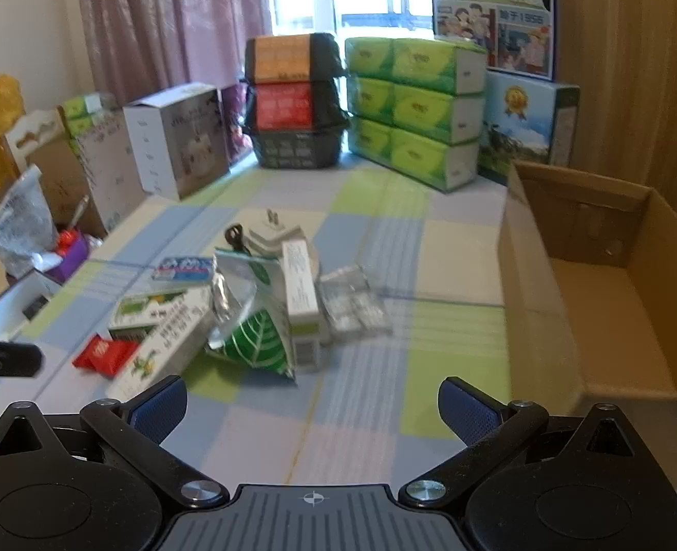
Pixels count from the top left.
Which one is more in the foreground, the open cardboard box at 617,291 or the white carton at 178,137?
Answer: open cardboard box
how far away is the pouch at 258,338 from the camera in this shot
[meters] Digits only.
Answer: 0.340
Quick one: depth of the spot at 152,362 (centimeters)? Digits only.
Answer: 30.5
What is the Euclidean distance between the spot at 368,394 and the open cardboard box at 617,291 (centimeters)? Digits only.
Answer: 36.4
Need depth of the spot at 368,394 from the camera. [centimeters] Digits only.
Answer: 32.6
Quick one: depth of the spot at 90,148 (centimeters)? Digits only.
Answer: 104.4
